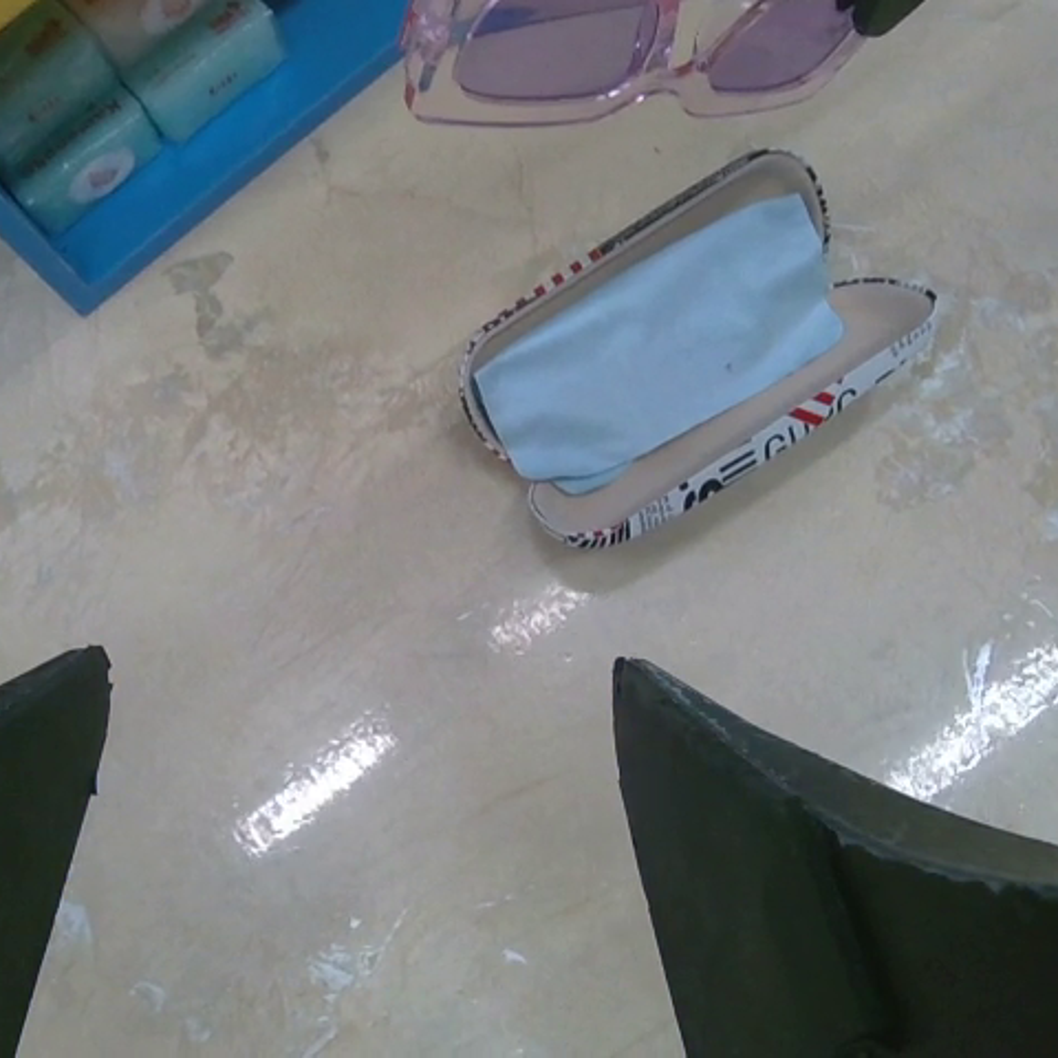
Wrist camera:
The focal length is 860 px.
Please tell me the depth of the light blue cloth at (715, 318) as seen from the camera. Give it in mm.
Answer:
I'd say 331 mm.
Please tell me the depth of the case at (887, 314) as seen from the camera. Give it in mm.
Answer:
I'd say 318 mm.
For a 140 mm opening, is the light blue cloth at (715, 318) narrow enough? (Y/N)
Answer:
Y.
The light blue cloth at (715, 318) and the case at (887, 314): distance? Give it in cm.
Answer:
roughly 6.1 cm
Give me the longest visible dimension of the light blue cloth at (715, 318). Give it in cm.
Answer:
Estimated 14.0 cm.
